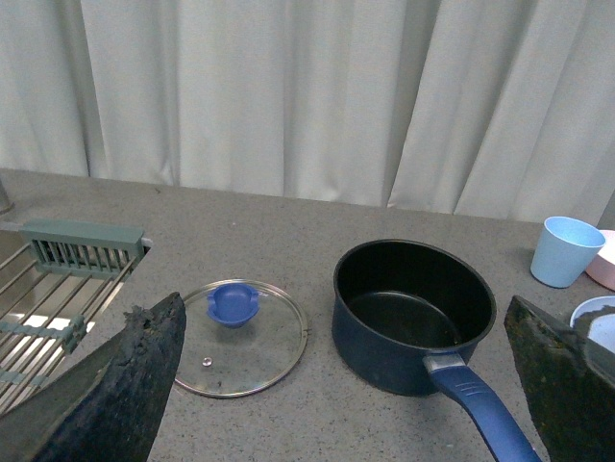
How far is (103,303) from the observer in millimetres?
551

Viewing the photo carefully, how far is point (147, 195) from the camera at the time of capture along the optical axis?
28.30 inches

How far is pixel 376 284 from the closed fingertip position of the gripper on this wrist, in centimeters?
41.3

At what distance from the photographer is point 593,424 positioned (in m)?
0.072

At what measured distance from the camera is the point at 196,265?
55.7 centimetres

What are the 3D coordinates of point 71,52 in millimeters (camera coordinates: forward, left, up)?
(652, 404, 316)

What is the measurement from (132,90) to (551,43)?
657 mm

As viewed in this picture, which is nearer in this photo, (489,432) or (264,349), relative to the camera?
(489,432)

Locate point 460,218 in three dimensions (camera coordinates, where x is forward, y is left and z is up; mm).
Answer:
(711, -286, 33)

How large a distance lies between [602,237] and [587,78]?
0.806 feet

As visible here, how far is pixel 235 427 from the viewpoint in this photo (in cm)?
35.6

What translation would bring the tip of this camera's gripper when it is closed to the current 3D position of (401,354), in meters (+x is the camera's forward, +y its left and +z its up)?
(0.249, -0.076, -0.089)

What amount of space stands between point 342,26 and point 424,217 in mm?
350

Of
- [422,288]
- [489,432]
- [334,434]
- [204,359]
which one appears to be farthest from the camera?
[422,288]

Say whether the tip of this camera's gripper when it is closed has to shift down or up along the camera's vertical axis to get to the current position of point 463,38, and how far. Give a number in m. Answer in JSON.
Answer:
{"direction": "up", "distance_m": 0.305}

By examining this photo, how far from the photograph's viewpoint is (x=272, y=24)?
22.48 inches

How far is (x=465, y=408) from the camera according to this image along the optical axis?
11.41 inches

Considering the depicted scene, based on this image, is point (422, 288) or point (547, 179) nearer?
point (422, 288)

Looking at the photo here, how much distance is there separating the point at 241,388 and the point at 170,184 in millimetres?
498

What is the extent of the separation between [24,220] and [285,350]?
20.38 inches

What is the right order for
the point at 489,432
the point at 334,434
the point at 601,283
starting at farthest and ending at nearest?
the point at 601,283
the point at 334,434
the point at 489,432

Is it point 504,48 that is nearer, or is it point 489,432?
point 489,432

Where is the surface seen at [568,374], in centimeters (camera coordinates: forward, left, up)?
(7.7, -5.3, -2.8)

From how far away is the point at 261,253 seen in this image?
0.588 m

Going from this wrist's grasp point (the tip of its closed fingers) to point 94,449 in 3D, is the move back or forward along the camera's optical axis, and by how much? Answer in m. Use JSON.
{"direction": "back", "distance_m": 0.037}

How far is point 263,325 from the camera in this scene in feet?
1.517

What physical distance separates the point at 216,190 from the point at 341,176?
0.245m
